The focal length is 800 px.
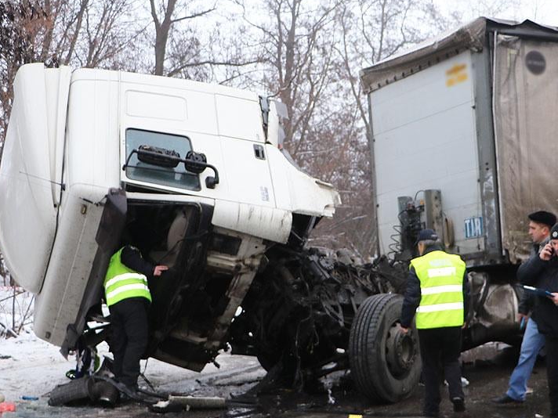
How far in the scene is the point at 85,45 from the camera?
1634 cm

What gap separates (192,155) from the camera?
5769 millimetres

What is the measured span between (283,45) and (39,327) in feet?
63.2

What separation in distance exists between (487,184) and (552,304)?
3.03m

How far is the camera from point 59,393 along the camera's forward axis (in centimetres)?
670

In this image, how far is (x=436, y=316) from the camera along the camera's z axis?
19.4 ft

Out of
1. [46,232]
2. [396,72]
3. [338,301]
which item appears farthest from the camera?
[396,72]

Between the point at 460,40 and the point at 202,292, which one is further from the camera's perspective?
the point at 460,40

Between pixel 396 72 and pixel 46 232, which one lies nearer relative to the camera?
pixel 46 232

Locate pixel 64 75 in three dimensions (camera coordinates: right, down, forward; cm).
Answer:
(-158, -99, 603)

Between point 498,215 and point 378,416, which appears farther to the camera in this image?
point 498,215

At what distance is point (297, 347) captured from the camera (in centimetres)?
696

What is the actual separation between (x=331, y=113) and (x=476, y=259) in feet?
56.0

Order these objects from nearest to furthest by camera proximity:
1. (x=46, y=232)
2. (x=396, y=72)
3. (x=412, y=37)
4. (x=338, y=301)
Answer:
(x=46, y=232)
(x=338, y=301)
(x=396, y=72)
(x=412, y=37)

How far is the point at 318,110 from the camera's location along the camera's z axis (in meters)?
24.4

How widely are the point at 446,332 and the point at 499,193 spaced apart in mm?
2224

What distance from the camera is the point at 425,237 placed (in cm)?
625

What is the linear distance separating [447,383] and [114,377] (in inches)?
102

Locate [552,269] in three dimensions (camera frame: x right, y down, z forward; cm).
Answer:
(174, 39, 499)

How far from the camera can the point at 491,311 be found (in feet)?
26.0

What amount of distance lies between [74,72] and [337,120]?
61.9 feet

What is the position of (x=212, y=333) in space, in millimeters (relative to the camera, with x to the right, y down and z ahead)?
(-529, 1002, 6425)

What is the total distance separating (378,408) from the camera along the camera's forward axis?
636 cm
